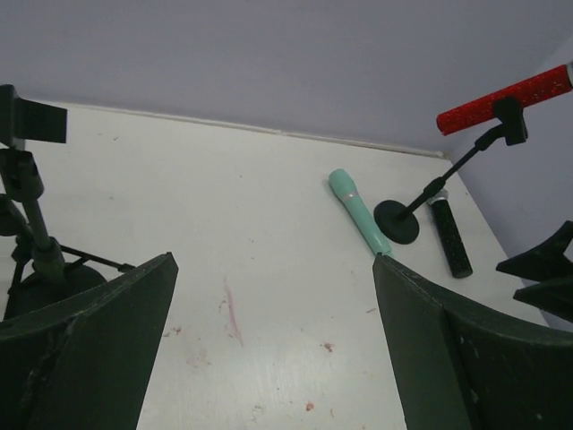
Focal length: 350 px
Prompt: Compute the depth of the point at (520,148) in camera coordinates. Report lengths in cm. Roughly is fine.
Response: 87 cm

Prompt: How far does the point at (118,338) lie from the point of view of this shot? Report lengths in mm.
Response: 101 mm

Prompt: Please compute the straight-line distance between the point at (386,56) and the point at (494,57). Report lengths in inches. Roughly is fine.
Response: 11 in

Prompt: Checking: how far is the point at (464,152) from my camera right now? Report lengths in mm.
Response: 1015 mm

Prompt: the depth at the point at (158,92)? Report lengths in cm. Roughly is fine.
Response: 66 cm

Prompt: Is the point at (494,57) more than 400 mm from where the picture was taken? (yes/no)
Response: Yes

